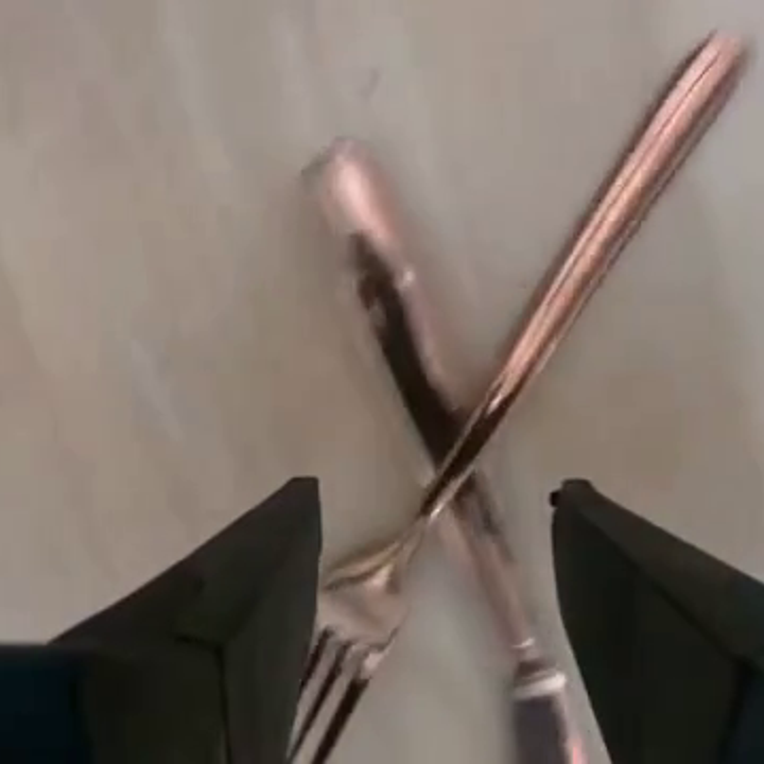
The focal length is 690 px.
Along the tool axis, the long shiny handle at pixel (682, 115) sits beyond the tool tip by 4.6cm.
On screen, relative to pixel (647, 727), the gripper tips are higher.
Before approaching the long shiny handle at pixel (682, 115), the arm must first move 4.8cm right and 5.8cm up.
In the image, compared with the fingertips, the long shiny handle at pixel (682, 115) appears higher.
